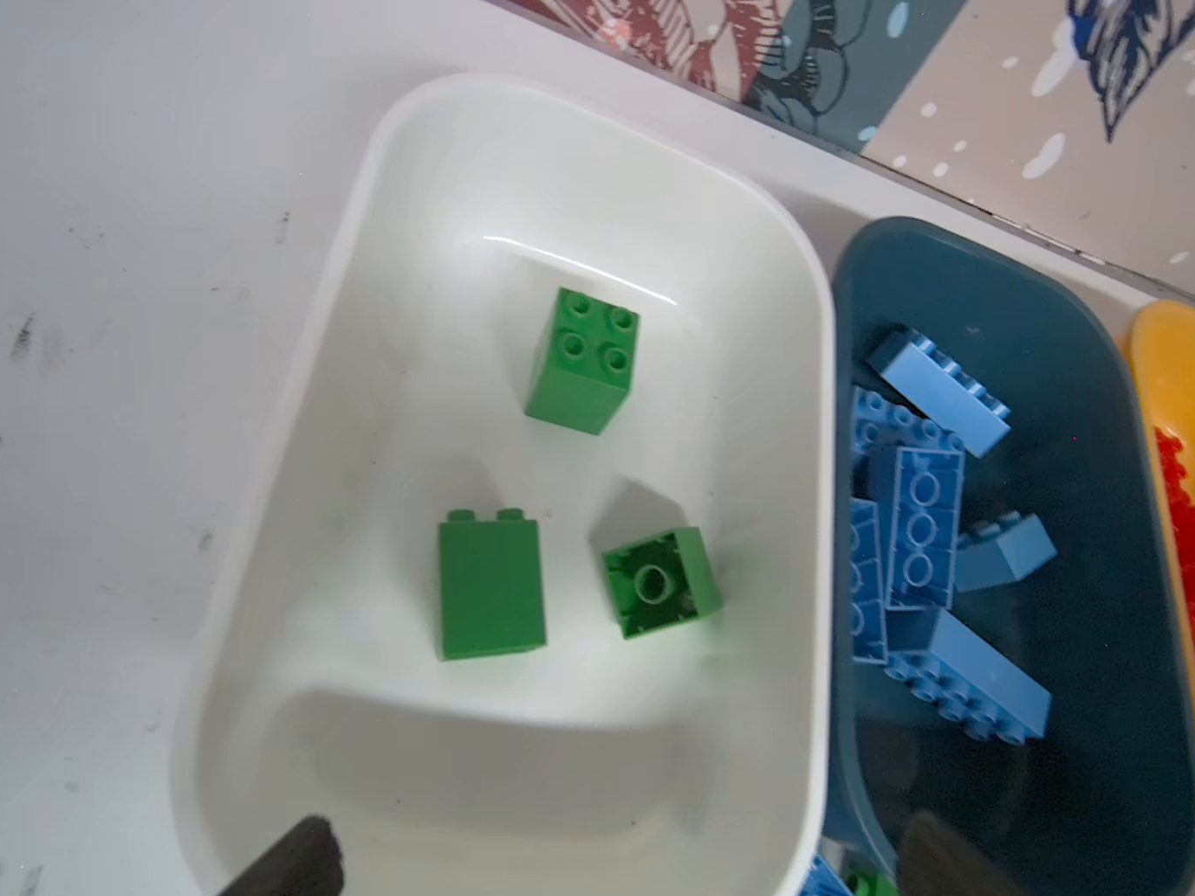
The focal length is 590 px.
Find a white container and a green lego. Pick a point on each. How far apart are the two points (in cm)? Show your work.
White container: at (569, 799), depth ≈ 20.5 cm
Green lego: at (581, 392), depth ≈ 21.1 cm
Gap across the image ≈ 13.5 cm
Depth gap = 21.1 - 20.5 = 0.6 cm
Total distance = √(gap across the image² + depth gap²) = √(13.5² + 0.6²) = 13.5 cm
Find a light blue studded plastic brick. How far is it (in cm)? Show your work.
Location: (927, 377)
Edges: (884, 340), (999, 438)
Apparent size = √((999 - 884)² + (438 - 340)²) = 151 px
Real size ≈ 7.1 cm
Depth = focal length · real size / apparent size = 590 · 7.1 / 151 = 27.7 cm
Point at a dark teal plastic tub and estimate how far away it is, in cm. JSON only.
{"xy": [1083, 810], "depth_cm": 24.2}
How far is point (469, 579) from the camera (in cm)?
18.0
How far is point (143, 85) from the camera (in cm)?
22.1
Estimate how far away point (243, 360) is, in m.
0.208
